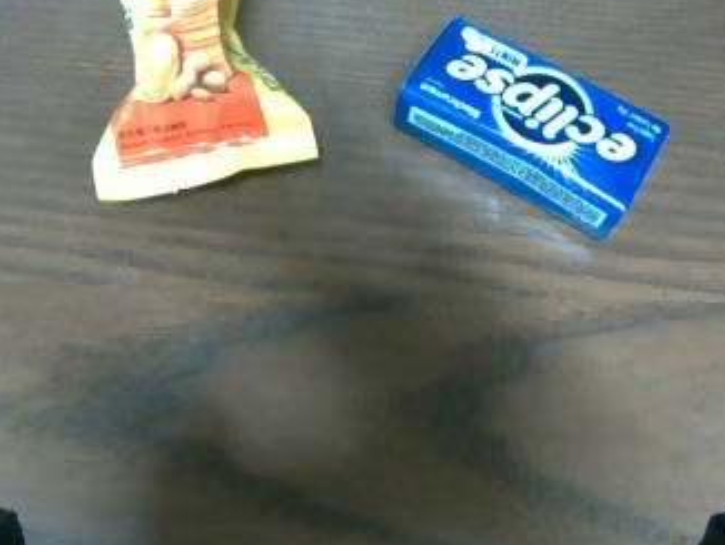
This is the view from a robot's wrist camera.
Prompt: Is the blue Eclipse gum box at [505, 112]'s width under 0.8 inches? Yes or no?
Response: no

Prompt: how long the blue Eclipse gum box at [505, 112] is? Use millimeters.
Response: approximately 75 millimeters

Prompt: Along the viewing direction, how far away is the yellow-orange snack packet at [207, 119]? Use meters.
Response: approximately 0.210 meters

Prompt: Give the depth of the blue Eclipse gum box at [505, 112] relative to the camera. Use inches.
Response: approximately 8.5 inches

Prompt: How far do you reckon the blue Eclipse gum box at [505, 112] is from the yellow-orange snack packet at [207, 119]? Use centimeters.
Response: approximately 8.8 centimeters

